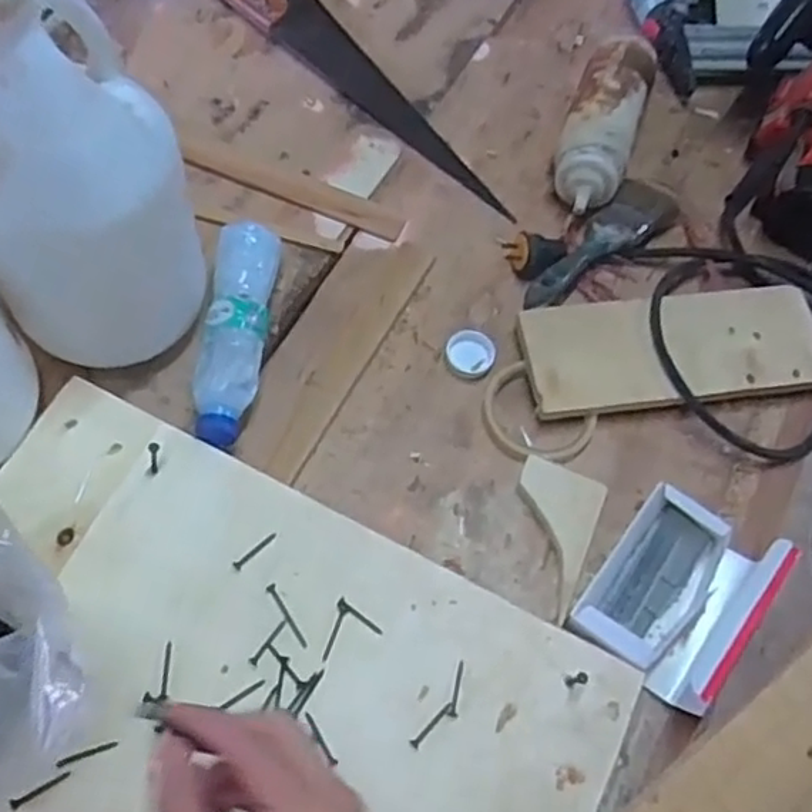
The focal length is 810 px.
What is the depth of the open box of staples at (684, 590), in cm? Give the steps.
Edges: (782, 538), (677, 710)
Actual size: about 14.4 cm
Size in pixels = sqrt((782 - 677)^2 + (710 - 538)^2) = 202 px
Depth = focal length * actual size / size in pixels = 810 * 14.4 / 202 = 57.7 cm
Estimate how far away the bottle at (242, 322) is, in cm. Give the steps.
Edges: (254, 223), (213, 447)
Actual size: about 18.2 cm
Size in pixels = sqrt((254 - 213)^2 + (447 - 223)^2) = 228 px
Depth = focal length * actual size / size in pixels = 810 * 18.2 / 228 = 64.7 cm
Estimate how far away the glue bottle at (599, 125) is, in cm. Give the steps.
Edges: (631, 35), (572, 214)
Actual size: about 17.9 cm
Size in pixels = sqrt((631 - 572)^2 + (214 - 35)^2) = 188 px
Depth = focal length * actual size / size in pixels = 810 * 17.9 / 188 = 77.1 cm
